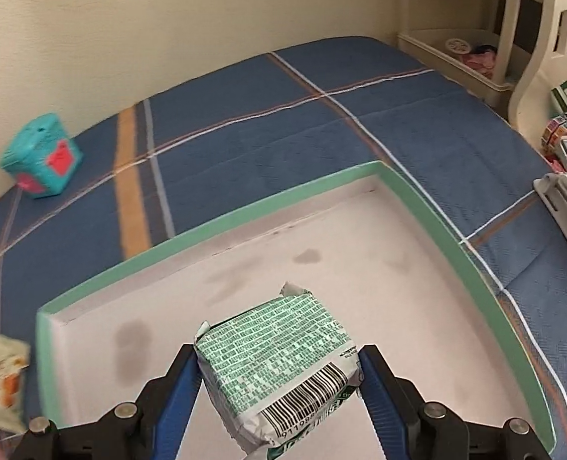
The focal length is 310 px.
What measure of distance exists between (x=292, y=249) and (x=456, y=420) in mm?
170

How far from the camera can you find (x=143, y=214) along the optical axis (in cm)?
26.2

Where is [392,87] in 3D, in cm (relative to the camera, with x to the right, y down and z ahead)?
(13.6, -18.3, 34.2)

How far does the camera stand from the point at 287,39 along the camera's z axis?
17.05 inches

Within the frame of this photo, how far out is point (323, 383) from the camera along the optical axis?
96 millimetres

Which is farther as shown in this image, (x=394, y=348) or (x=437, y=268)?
(x=437, y=268)

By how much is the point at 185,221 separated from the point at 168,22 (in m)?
0.316

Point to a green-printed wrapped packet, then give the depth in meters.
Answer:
(278, 369), 0.100 meters

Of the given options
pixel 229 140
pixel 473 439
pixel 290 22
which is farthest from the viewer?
pixel 290 22

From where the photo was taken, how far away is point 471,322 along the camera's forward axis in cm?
17.0

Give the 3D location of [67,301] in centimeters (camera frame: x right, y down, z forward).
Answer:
(-16.9, 5.0, 19.3)

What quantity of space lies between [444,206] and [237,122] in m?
0.224

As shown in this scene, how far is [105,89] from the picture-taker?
0.366m

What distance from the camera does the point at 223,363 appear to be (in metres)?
0.100

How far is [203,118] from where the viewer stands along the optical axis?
0.338m

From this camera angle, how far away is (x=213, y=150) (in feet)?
0.976

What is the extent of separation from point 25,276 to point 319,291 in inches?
12.07

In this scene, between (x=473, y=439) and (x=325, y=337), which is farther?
(x=325, y=337)
